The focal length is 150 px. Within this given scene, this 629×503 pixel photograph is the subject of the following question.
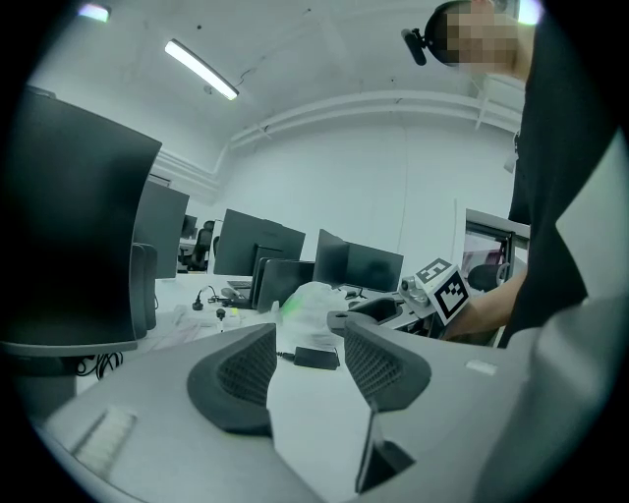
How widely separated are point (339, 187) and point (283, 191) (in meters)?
0.85

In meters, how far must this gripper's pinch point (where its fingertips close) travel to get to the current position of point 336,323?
0.12

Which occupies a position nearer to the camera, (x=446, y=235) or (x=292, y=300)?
(x=292, y=300)

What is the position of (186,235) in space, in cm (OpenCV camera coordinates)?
(-252.5, -30.5, 238.3)

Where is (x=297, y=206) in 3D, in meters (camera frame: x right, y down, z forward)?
(-0.224, -0.577, 1.891)

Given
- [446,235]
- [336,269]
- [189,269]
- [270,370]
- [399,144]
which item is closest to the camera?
[270,370]

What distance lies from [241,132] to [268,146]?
603mm

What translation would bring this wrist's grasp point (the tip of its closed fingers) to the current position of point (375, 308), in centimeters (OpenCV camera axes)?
(10.7, 5.6, 14.6)

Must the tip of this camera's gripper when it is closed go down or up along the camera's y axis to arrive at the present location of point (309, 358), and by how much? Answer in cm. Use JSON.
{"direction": "down", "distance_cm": 25.2}

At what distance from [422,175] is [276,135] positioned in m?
2.52

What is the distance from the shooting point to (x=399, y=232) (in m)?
1.29

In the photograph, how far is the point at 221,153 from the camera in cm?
231.4

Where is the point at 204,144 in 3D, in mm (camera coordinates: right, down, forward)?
(-2035, -1973, 2030)

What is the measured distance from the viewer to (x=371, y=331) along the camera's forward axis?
0.289ft

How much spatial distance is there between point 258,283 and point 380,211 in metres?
1.32

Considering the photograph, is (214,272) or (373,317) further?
(214,272)

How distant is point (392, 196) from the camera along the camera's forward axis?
135.8 centimetres

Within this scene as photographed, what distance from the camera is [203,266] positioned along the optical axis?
2.11 m

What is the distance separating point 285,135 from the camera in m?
2.30

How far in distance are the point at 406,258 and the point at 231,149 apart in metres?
3.67

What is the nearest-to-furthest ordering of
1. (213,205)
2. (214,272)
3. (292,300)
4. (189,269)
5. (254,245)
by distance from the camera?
(292,300) → (214,272) → (254,245) → (189,269) → (213,205)

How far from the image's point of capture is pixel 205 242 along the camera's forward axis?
6.683ft

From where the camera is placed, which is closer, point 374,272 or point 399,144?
point 374,272

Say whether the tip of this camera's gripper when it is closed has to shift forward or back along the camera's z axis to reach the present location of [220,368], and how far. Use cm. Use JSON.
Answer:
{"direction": "back", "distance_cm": 5.7}

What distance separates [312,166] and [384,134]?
3.436 ft

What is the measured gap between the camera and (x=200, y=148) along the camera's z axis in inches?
78.73

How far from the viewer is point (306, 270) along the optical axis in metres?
0.79
